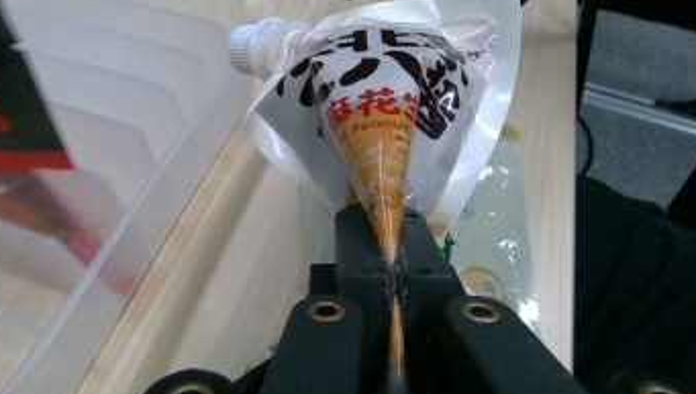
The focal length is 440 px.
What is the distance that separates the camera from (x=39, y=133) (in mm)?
125

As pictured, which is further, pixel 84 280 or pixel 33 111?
pixel 84 280

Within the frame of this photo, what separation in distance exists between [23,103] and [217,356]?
120mm

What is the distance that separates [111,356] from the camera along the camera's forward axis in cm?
18.2

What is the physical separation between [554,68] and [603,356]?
19.6 cm

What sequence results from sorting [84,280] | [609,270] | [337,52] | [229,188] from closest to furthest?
[337,52], [84,280], [229,188], [609,270]

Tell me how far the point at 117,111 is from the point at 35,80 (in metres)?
0.146

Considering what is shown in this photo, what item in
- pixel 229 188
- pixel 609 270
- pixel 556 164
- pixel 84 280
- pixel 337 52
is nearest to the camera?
pixel 337 52

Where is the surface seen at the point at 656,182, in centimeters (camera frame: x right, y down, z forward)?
(79.6, -3.6, 115.9)

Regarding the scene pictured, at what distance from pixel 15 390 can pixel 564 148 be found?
28.8 centimetres

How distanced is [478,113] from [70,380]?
0.575 feet

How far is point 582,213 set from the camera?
0.337 m

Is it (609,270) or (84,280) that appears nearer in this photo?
(84,280)

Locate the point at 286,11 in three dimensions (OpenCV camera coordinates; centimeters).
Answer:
(-4.6, -13.9, 33.6)

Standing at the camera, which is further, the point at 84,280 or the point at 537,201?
the point at 537,201

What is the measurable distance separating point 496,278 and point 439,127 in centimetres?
11.1

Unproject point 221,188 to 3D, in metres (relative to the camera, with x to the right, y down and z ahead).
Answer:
(-0.068, -0.004, 0.237)

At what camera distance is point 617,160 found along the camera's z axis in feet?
3.915

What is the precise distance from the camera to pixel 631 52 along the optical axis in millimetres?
1499

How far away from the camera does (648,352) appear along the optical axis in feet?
0.896

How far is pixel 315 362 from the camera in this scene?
0.194 ft

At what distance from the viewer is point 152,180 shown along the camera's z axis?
6.87 inches

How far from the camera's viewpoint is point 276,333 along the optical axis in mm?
193
